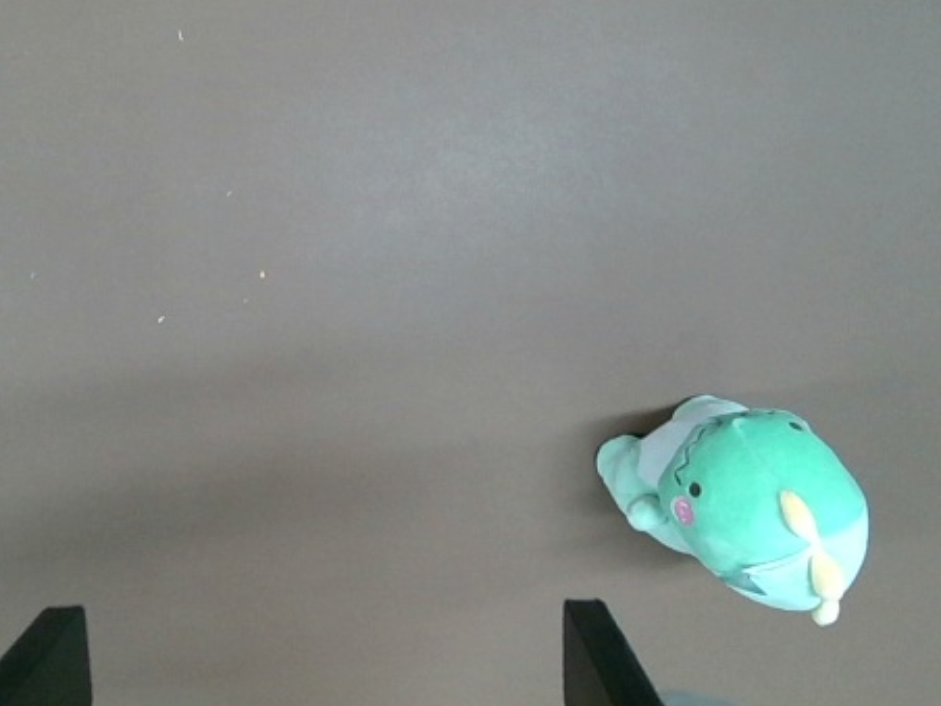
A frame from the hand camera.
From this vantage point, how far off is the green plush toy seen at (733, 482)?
430 millimeters
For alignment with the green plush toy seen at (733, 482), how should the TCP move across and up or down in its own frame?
right: 203 millimeters and down: 56 millimeters
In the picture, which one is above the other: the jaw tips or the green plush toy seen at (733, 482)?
the green plush toy seen at (733, 482)
